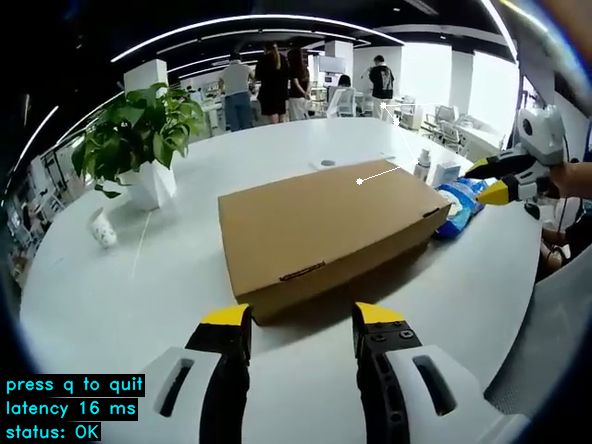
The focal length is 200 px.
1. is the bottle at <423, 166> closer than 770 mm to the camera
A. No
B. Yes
B
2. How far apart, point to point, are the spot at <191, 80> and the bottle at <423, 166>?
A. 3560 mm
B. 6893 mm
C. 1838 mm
B
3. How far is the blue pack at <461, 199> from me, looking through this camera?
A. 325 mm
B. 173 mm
A
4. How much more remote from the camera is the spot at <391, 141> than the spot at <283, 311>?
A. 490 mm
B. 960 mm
A
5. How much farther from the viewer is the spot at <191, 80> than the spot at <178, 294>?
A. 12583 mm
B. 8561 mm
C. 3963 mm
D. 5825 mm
C
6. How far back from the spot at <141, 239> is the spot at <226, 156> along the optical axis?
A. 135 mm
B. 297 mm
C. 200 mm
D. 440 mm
B
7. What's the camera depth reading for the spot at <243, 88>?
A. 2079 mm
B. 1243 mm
A
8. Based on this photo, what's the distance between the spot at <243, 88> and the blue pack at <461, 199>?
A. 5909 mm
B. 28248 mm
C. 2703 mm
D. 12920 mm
C
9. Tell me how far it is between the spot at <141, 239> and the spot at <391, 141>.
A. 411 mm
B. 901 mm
B
